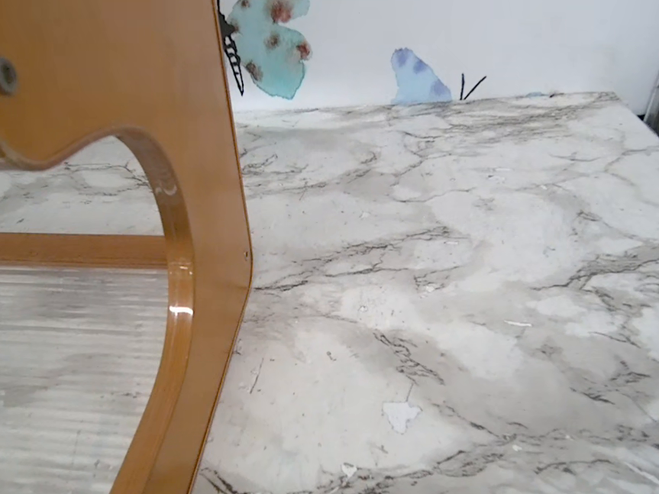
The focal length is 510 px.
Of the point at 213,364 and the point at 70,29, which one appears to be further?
the point at 213,364

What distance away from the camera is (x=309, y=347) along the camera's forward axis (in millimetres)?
253

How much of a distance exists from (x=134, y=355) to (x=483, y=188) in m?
0.25

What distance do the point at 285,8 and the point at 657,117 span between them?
0.33 m

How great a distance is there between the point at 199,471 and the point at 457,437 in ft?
0.35

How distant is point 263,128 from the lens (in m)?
0.45

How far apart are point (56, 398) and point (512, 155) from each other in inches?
13.11

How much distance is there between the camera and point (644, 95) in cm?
47.1

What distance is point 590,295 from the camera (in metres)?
0.28

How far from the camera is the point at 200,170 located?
0.20 metres

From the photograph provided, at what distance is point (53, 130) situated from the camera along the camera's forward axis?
0.11 m

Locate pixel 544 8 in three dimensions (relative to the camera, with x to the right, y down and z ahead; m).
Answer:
(0.166, -0.171, 0.432)

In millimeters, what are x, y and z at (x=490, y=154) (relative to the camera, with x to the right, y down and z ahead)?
(118, -61, 396)

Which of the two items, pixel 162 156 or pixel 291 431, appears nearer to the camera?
pixel 162 156

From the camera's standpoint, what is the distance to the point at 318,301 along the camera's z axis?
27.7cm

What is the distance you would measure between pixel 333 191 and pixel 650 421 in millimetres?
223

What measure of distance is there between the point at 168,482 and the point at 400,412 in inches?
4.01

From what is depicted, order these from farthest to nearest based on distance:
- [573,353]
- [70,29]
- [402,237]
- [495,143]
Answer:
1. [495,143]
2. [402,237]
3. [573,353]
4. [70,29]

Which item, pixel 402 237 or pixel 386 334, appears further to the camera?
pixel 402 237

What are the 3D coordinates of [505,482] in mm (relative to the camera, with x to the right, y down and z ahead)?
(68, 86, 196)

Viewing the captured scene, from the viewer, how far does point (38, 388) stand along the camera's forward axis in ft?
0.77

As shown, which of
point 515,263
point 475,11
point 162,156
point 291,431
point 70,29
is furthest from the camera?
point 475,11

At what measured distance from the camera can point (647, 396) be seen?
22.6cm
